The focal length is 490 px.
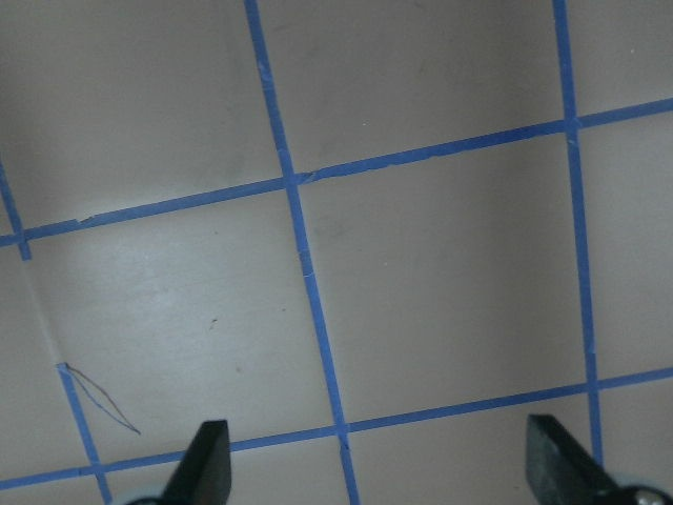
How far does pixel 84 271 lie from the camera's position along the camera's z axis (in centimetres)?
44.0

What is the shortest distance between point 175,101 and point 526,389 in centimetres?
40.6

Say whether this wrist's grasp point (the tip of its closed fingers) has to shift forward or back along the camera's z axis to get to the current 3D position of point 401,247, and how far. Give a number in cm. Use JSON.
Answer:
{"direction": "forward", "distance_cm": 27.1}

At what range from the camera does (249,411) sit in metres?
0.468

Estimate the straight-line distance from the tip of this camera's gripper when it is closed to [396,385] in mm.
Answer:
310

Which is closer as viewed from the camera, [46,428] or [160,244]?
[160,244]

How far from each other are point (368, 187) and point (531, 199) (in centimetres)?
14.0

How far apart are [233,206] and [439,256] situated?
0.606ft

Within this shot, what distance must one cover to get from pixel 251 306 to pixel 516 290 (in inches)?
9.40

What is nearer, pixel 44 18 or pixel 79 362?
pixel 44 18

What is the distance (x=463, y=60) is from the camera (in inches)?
15.57

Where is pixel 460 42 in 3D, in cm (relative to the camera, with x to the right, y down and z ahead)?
(9.7, -16.9, 39.2)

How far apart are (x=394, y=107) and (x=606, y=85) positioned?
173 mm

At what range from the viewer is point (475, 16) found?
1.273ft

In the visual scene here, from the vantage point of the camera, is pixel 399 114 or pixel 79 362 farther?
pixel 79 362

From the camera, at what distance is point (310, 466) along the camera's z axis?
48.0 cm

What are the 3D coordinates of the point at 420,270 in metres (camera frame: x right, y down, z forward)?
(0.072, 0.016, 0.435)

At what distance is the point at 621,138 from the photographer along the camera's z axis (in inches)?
16.03

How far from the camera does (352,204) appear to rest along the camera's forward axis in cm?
42.3

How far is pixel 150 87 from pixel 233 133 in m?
0.076

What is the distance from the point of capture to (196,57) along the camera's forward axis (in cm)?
39.8

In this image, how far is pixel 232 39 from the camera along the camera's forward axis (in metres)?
0.395

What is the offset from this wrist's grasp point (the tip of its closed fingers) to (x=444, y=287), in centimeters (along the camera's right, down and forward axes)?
(8.3, -2.6, 27.8)

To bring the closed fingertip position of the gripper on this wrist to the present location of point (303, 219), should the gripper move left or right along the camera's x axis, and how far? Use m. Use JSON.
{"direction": "left", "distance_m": 0.043}

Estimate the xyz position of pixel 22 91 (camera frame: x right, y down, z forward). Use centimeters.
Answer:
(-26.4, -13.5, 40.6)
